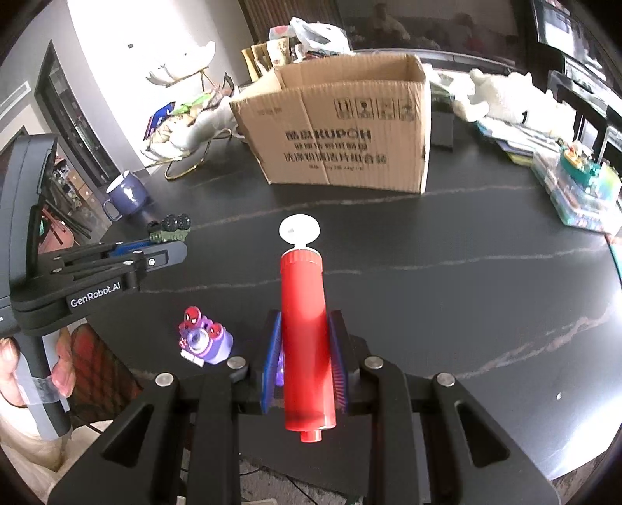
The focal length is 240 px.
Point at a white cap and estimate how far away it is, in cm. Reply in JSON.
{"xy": [299, 230], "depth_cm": 15.6}
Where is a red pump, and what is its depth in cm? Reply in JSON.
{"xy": [307, 388], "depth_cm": 9.4}
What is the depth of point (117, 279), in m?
0.101
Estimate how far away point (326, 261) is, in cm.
25.3
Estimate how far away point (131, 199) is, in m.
0.445
